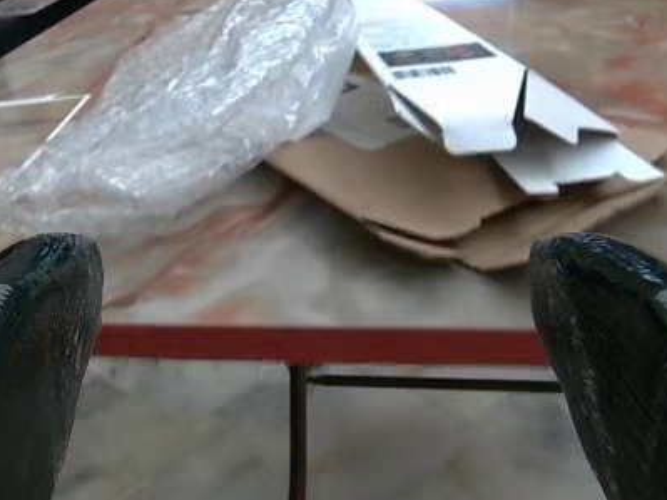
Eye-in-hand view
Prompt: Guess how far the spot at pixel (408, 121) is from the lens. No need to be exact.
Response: 0.26 m.

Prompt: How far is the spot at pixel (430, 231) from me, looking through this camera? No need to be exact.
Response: 0.26 m.

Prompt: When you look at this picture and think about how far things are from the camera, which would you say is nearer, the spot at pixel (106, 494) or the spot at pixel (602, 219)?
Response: The spot at pixel (602, 219).

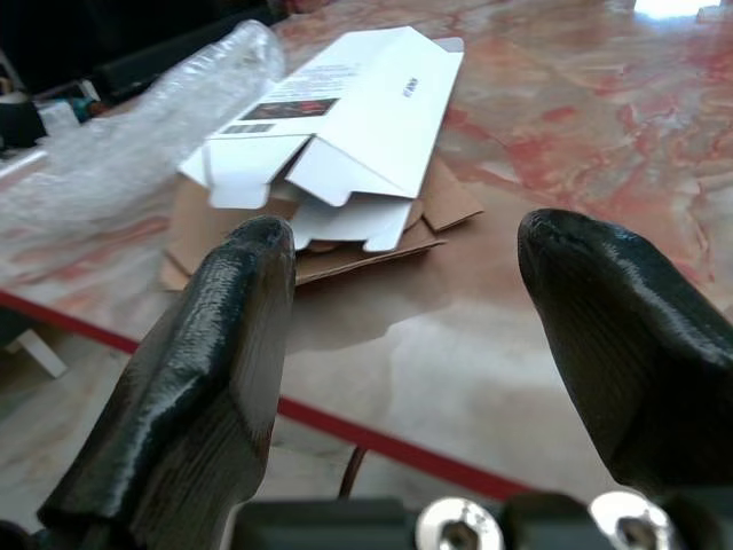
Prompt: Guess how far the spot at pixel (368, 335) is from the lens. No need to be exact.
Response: 0.18 m.

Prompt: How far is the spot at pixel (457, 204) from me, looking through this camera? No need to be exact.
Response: 0.23 m.

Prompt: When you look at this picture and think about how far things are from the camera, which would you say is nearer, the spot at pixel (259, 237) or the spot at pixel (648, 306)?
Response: The spot at pixel (648, 306).

